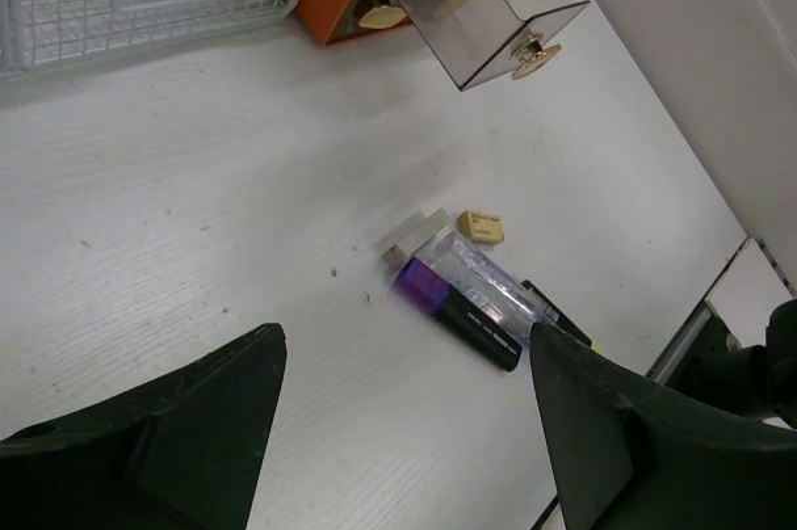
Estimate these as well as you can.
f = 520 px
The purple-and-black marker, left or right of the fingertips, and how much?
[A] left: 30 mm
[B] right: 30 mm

B

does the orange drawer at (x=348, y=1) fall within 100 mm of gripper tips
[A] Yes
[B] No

B

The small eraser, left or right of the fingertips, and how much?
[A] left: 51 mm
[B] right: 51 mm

B

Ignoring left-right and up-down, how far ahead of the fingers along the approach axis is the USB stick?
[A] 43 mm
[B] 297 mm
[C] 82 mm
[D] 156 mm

D

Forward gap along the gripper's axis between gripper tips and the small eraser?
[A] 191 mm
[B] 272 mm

A

